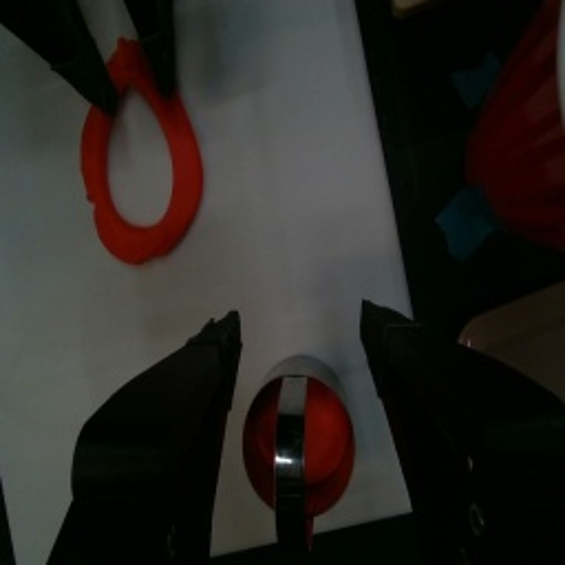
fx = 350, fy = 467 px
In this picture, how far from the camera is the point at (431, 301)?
Looks like 0.196 meters.
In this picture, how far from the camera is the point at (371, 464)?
Looks like 0.200 meters.
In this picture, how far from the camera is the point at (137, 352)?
Looks like 0.217 meters.
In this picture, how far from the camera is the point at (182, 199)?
Looks like 0.209 meters.
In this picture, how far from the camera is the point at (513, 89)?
Looks like 0.127 meters.
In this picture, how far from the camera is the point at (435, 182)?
Looks like 0.196 meters.
